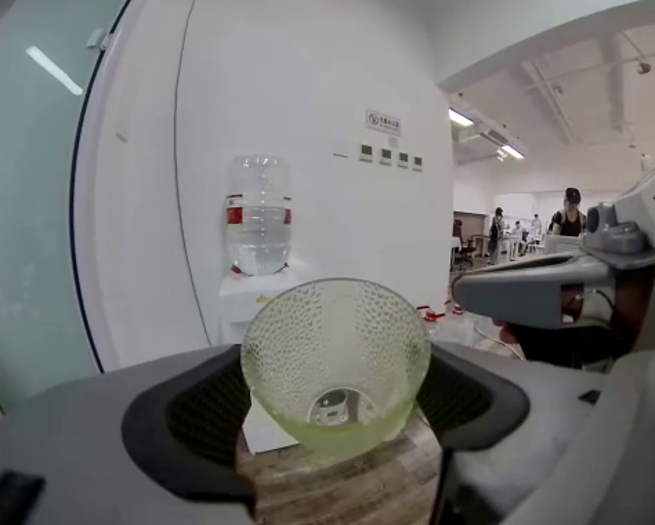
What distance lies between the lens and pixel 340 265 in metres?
1.124

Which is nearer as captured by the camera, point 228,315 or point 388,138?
point 228,315

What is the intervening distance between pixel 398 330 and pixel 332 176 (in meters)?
1.030

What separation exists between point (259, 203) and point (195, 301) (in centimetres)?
55.1

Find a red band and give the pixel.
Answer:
(235,216)

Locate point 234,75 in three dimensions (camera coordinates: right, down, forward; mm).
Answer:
(-452, -864, 706)

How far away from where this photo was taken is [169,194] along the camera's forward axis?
0.729m

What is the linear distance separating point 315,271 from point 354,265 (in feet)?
0.755

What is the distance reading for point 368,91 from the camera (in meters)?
0.992

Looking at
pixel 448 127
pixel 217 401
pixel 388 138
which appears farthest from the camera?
pixel 448 127

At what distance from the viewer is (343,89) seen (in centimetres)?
93.2

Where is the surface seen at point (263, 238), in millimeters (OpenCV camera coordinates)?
(-226, -83, 712)

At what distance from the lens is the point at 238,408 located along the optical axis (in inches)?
3.36

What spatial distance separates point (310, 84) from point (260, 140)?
42.5cm

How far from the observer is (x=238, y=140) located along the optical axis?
2.608ft

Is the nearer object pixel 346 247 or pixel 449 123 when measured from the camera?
pixel 346 247

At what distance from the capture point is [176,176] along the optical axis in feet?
2.379

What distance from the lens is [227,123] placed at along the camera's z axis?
757 millimetres
